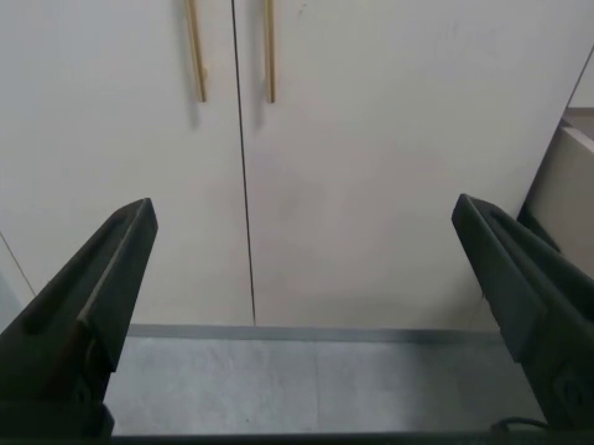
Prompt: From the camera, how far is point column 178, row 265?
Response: 0.667 m

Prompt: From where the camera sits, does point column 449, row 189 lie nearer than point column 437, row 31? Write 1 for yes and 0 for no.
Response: 0

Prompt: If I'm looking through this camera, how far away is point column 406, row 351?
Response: 0.861 m

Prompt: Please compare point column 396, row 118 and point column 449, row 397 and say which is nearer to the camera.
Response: point column 396, row 118

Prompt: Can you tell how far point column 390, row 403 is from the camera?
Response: 0.776 m

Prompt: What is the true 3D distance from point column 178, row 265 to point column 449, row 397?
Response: 0.577 m

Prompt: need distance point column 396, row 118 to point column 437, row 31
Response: 0.106 m

